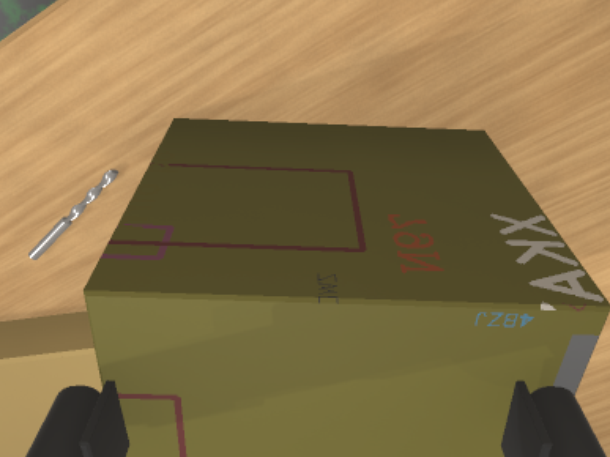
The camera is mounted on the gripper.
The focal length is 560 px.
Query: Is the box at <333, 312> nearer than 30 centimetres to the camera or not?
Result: Yes
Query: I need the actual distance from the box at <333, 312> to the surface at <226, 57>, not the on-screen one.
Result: About 10.4 centimetres
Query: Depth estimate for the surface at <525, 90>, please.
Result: About 19.0 centimetres
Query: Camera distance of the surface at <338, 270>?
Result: About 12.3 centimetres
